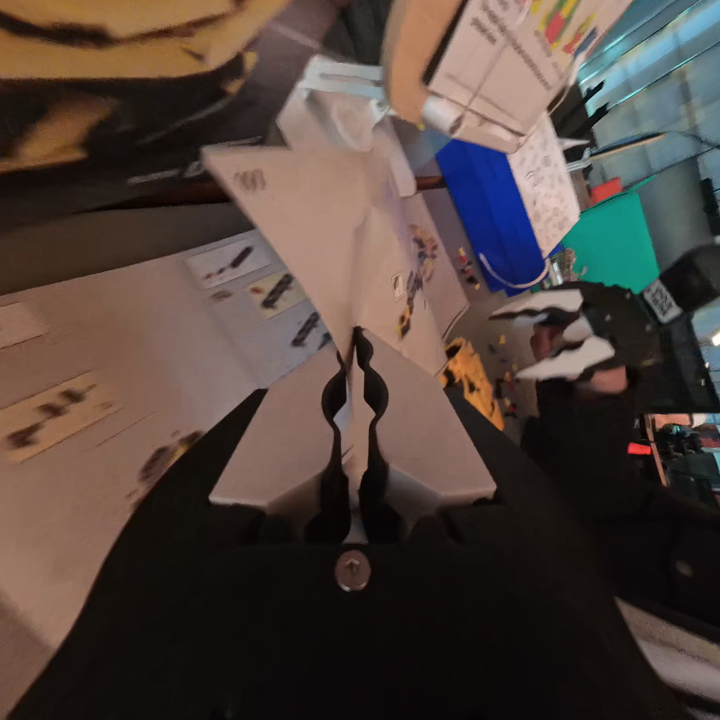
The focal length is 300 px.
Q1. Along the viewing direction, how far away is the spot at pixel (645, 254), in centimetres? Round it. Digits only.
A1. 115

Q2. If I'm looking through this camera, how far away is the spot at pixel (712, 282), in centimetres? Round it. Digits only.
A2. 24

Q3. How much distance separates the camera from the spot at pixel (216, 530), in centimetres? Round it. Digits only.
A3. 6

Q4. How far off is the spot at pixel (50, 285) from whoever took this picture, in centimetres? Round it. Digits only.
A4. 15

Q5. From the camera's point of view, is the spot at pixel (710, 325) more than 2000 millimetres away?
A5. yes

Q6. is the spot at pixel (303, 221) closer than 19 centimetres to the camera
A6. yes

